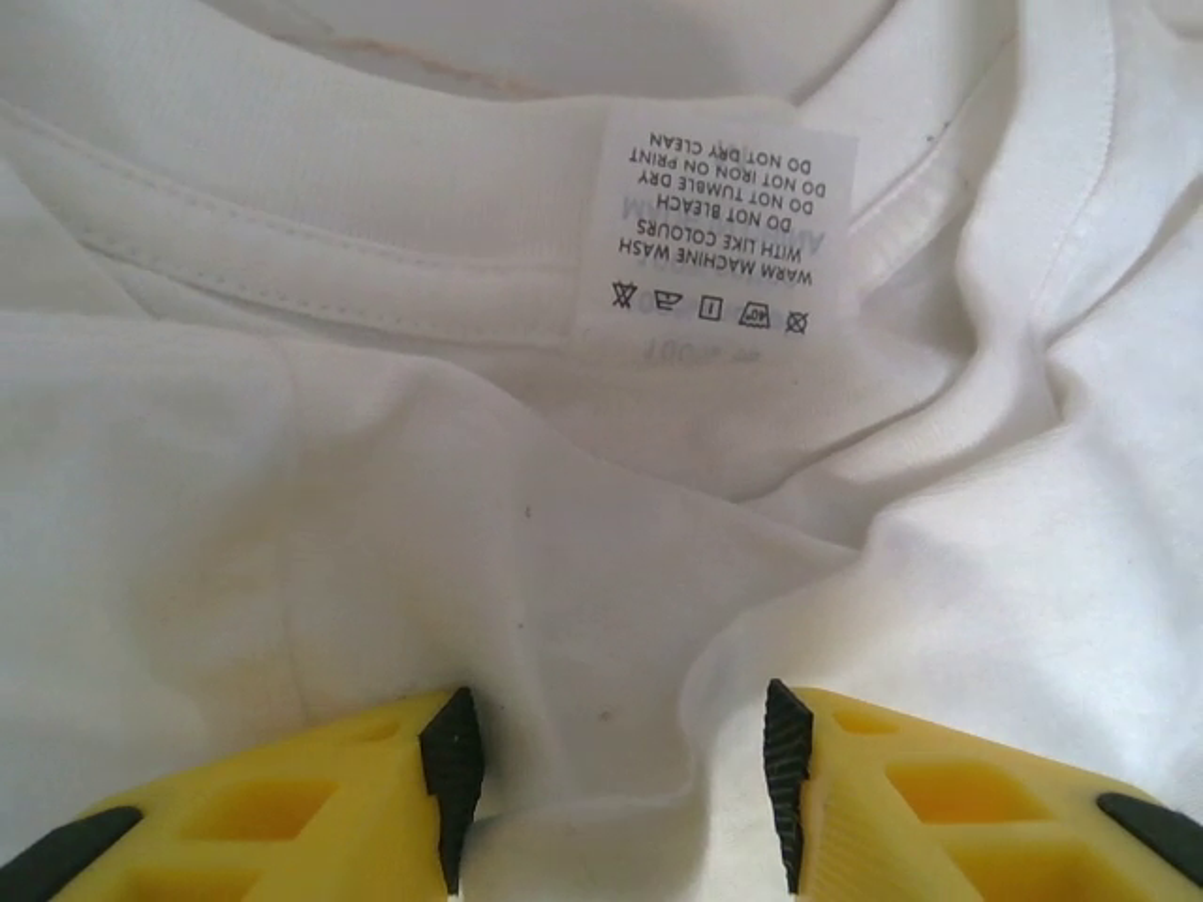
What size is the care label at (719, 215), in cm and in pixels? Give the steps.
Actual size ~ 3.5 cm
Edges: (697, 362), (735, 120)
Size in pixels = sqrt((735 - 697)**2 + (362 - 120)**2) = 245 px
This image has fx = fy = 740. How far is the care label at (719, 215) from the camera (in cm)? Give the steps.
Depth = focal length * actual size / size in pixels = 740 * 3.5 / 245 = 10.6 cm
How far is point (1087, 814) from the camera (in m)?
0.06
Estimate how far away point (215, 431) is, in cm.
8.3
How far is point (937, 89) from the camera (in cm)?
11.7
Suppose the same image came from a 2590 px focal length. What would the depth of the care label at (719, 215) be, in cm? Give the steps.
Depth = focal length * actual size / size in pixels = 2590 * 3.5 / 245 = 37.0 cm
